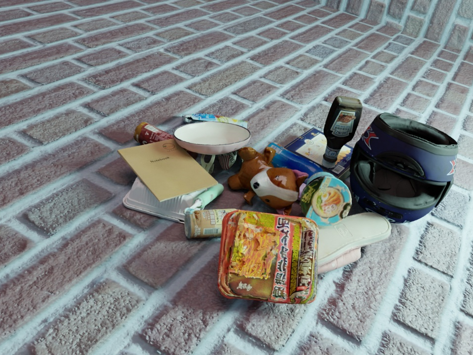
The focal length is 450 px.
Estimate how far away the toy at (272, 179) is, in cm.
106.1
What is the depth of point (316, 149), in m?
1.256
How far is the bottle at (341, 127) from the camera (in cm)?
114.8
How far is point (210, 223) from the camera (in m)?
0.929
